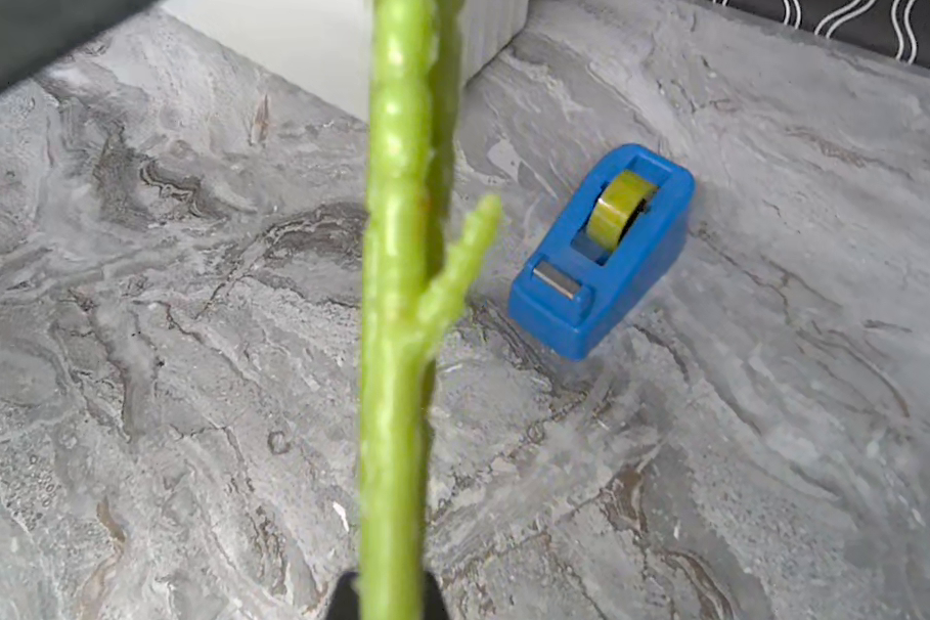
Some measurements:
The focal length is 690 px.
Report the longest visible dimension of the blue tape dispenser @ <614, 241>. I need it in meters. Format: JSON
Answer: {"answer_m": 0.125}
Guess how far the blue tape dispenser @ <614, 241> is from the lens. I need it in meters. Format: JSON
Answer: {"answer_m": 0.382}
